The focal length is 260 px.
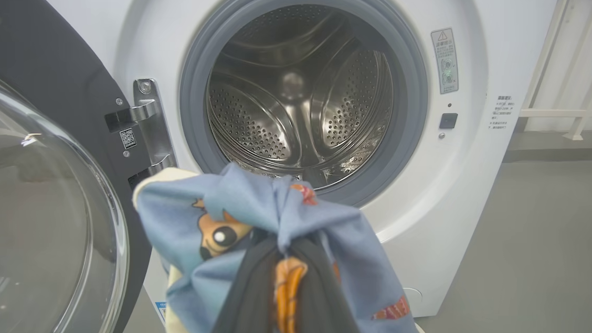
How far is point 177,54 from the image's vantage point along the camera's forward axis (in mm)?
299

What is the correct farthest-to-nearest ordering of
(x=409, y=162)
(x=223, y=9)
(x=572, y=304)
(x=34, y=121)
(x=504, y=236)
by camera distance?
(x=504, y=236) > (x=572, y=304) > (x=409, y=162) > (x=223, y=9) > (x=34, y=121)

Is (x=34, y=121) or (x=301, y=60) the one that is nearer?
(x=34, y=121)

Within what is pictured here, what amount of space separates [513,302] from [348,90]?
0.65m

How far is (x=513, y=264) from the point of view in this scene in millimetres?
712

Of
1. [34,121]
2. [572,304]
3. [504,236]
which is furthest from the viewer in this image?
[504,236]

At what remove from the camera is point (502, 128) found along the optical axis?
360 millimetres

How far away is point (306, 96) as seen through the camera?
660mm

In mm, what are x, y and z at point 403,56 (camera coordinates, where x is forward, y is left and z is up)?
(321, -135, 139)

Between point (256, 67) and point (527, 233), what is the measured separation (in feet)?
3.16

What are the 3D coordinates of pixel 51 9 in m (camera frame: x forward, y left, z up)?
(0.197, 0.206, 0.133)

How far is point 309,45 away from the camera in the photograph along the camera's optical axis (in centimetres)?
58.5

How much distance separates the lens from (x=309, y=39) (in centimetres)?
57.6

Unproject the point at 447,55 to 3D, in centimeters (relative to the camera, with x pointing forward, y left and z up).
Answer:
(32.5, -19.4, 14.3)

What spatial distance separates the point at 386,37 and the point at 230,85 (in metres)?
0.43

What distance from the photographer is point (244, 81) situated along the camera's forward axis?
2.056 feet

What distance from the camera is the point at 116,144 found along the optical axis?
269 mm

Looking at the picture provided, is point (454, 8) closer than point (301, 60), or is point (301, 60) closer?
point (454, 8)

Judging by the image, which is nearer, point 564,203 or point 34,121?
point 34,121

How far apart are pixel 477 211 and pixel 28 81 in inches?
22.83

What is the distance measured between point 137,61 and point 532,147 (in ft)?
5.35

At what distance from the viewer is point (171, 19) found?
11.07 inches

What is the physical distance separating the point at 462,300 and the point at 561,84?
1.24 meters
